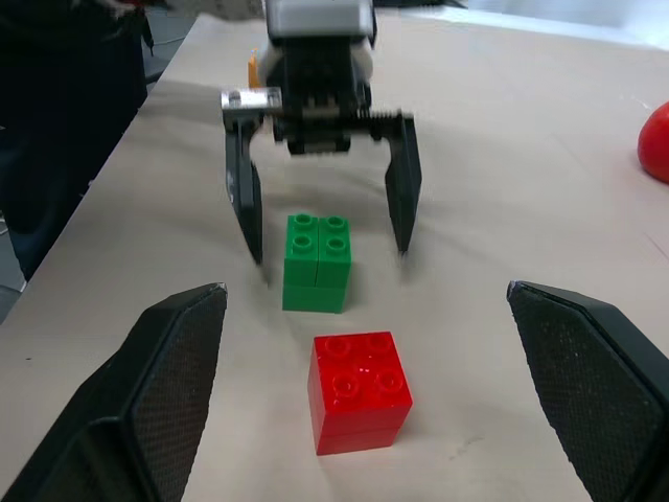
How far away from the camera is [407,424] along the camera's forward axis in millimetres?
171

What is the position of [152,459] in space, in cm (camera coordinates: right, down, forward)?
(-2.7, 3.1, 6.2)

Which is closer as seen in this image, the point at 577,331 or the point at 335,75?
the point at 577,331

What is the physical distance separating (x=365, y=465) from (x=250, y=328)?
0.264 feet

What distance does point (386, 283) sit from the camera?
0.754ft

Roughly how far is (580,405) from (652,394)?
0.049ft

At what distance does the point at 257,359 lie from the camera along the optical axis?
0.618 feet

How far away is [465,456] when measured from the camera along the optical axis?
164 millimetres

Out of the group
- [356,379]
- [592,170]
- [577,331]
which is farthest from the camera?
[592,170]

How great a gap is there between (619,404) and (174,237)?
0.732 feet

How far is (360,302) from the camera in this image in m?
0.219

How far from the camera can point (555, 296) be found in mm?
83

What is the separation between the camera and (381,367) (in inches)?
5.97

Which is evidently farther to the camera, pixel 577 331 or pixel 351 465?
pixel 351 465

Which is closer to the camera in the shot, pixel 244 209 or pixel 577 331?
pixel 577 331

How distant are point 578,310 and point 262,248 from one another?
18.5 cm

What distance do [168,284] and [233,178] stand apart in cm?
6.5

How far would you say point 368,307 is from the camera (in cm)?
21.7

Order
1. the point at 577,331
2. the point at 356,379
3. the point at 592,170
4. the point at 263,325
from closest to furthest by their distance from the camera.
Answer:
the point at 577,331 < the point at 356,379 < the point at 263,325 < the point at 592,170

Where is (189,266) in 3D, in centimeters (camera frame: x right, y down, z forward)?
(-7.6, 0.8, 22.5)

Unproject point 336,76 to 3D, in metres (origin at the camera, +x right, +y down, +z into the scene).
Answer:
(0.003, -0.081, 0.192)

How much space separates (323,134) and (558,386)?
179 millimetres

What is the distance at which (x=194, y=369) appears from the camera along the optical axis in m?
0.079
